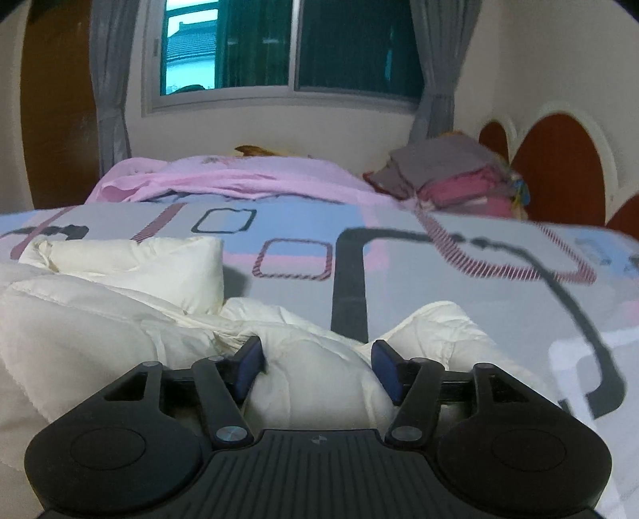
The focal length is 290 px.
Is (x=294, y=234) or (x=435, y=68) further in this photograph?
(x=435, y=68)

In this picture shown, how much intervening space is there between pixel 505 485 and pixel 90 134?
2.190 m

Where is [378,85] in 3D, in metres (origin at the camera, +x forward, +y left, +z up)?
(1.436, -0.344, 1.092)

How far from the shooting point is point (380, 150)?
1.582 metres

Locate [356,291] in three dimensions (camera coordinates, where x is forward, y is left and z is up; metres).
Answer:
(0.224, -0.029, -0.011)

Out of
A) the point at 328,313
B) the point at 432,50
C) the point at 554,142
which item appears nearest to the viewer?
the point at 328,313

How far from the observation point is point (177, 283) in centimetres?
15.1

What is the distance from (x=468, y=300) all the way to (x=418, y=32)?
1724 mm

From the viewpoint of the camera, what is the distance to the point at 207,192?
18.85 inches

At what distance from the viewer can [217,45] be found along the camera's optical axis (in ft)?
4.135

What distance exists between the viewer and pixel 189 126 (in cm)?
143.7

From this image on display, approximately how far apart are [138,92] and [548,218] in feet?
7.323

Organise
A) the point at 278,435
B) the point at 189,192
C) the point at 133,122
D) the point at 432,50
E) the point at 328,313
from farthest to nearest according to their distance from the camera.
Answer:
1. the point at 133,122
2. the point at 432,50
3. the point at 189,192
4. the point at 328,313
5. the point at 278,435

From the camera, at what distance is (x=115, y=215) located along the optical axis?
33.5 centimetres

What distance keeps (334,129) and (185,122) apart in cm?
85.1

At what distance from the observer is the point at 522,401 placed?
0.064m

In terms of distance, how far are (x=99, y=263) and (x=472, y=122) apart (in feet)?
6.274

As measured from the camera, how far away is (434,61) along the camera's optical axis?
1.238 meters

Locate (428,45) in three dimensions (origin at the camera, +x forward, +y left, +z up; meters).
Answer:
(1.182, -0.601, 1.258)

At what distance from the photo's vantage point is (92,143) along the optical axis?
1.363 meters

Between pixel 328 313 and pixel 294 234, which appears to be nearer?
pixel 328 313

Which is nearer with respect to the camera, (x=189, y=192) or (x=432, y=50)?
(x=189, y=192)

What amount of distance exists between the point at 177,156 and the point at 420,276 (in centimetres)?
170.3
